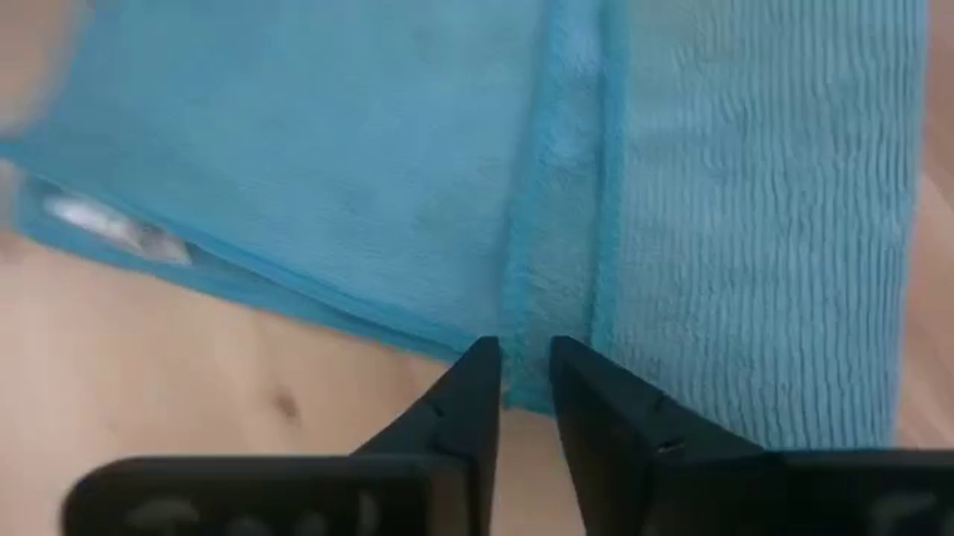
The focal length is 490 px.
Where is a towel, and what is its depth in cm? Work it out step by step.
Location: (441, 171)
Endpoints: (18, 224), (910, 224)
Span in pixels = 910 - 18 = 892 px
Physical span ~ 24.3 cm
Distance = focal length * physical span / span in pixels = 490 * 24.3 / 892 = 13.3 cm
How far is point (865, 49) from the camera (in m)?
0.123
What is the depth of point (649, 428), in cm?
6.5
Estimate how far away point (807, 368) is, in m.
0.112
